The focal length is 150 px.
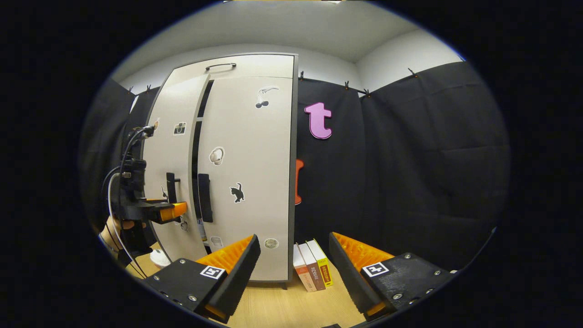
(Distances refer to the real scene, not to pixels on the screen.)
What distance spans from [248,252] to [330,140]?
2.947ft

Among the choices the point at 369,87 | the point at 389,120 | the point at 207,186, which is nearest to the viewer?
the point at 207,186

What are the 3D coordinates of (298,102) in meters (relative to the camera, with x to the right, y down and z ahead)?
(0.039, -0.481, 0.862)

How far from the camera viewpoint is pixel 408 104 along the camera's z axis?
629 millimetres

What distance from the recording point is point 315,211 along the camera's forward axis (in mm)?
878

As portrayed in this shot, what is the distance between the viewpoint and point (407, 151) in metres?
0.69

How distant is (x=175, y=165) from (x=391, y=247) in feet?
4.05

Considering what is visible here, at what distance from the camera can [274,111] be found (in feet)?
1.26

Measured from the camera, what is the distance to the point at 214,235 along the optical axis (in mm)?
359

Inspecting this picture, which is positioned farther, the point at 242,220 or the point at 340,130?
the point at 340,130

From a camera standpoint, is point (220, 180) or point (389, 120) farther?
point (389, 120)

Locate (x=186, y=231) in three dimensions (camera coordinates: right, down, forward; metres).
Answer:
(-0.325, 0.221, 0.319)

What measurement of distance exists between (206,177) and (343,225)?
3.057ft

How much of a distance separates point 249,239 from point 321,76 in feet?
4.96

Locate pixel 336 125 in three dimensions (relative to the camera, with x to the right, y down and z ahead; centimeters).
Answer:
(30.2, -32.9, 92.4)

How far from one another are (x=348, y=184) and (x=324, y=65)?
134.8cm

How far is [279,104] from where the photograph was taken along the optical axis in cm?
38.7

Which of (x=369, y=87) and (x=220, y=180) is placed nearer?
(x=220, y=180)

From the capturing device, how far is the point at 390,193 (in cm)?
79.6

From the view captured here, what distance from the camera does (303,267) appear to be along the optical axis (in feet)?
1.38

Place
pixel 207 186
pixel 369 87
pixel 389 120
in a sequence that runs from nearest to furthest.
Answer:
pixel 207 186
pixel 389 120
pixel 369 87

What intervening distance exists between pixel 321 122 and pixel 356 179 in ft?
1.64

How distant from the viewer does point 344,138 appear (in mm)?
932
